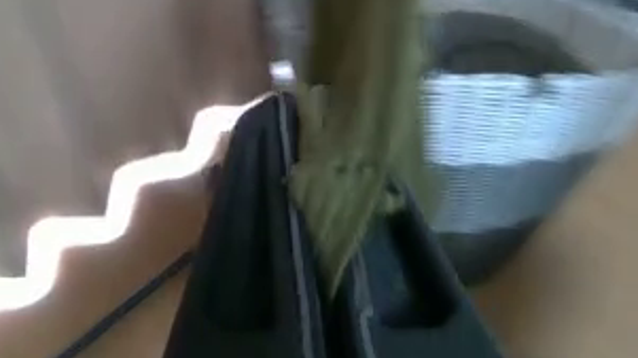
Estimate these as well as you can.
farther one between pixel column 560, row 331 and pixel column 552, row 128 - Pixel column 560, row 331.
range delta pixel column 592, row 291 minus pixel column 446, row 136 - 22.8 centimeters.
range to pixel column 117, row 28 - 99.1 centimeters.
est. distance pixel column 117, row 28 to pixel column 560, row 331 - 78.3 centimeters.
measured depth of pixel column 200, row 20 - 111.0 centimeters.
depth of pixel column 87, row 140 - 106.6 centimeters.
